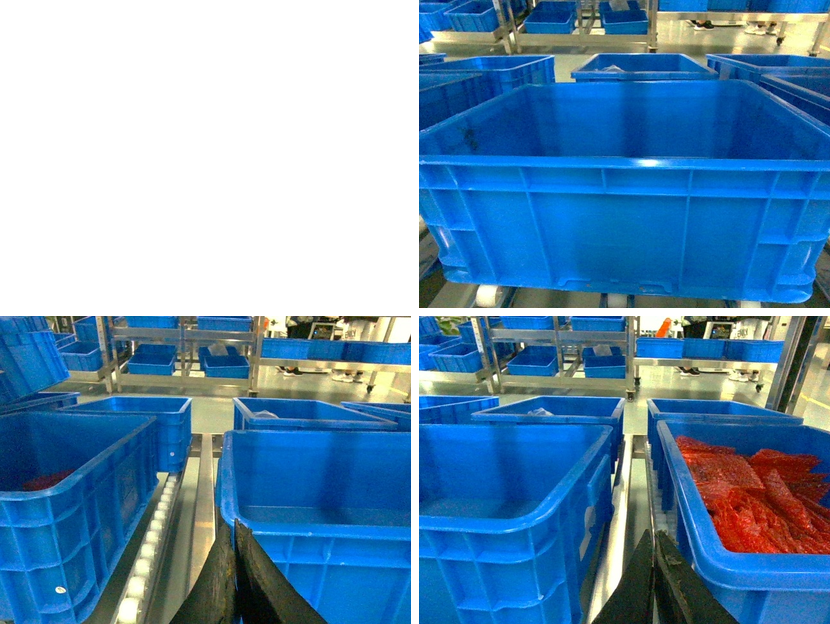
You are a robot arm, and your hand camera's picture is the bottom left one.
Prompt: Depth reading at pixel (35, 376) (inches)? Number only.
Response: 31.9

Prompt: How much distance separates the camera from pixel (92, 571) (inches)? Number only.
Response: 11.7

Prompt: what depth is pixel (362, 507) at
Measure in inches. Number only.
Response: 20.7

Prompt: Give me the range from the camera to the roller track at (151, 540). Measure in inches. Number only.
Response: 17.5

